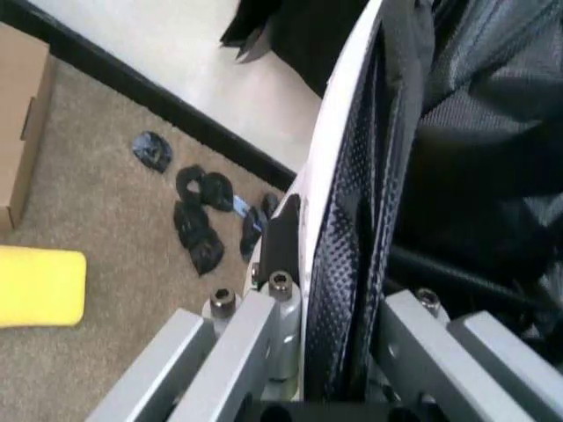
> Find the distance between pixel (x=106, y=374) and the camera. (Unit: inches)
~13.8 inches
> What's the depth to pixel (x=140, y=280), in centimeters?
~41.4 centimeters
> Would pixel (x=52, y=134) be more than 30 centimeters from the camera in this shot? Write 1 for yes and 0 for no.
1
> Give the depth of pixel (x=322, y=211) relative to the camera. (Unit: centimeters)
~8.4 centimeters
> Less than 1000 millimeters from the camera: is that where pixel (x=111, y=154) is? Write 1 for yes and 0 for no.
1
